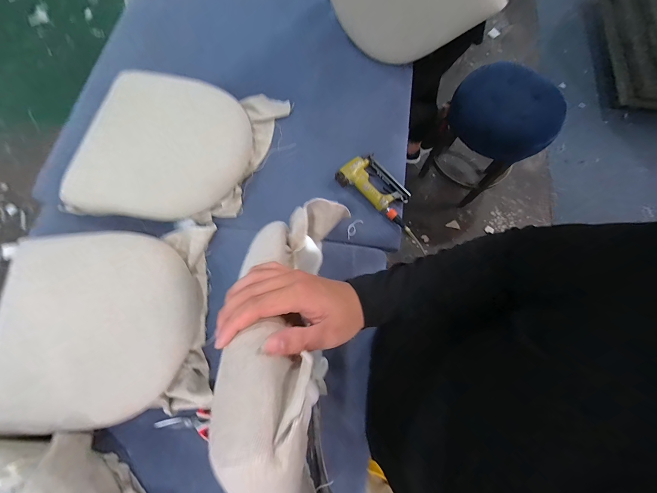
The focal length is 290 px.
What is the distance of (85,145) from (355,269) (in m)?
0.81

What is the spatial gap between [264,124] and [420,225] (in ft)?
3.56

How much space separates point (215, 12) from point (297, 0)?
33.1 cm

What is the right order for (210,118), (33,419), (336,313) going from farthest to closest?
(210,118), (33,419), (336,313)

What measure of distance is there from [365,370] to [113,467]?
60.4cm

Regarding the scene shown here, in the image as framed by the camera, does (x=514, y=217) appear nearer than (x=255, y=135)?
No

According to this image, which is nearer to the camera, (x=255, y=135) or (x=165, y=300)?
(x=165, y=300)

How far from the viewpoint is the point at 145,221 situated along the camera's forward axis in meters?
0.81

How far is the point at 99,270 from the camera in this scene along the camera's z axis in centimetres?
69.9

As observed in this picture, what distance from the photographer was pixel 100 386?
2.077 feet

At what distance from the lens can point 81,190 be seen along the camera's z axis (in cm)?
77.2

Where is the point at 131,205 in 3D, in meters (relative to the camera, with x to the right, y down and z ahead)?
(-0.542, -0.113, 0.785)

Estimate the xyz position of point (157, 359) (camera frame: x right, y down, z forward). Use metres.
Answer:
(-0.391, 0.257, 0.653)

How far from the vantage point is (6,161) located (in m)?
1.73

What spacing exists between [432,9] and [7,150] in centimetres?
245.6

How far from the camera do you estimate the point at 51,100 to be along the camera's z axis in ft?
6.32

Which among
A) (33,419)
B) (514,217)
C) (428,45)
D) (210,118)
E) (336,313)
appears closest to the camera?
(336,313)

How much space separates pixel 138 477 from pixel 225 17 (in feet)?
4.66

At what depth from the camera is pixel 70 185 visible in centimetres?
77.0

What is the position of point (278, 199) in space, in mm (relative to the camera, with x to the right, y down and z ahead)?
(-156, -148, 894)

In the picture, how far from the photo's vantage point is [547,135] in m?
1.22

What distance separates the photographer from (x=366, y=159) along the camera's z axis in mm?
853

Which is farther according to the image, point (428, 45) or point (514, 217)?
point (514, 217)
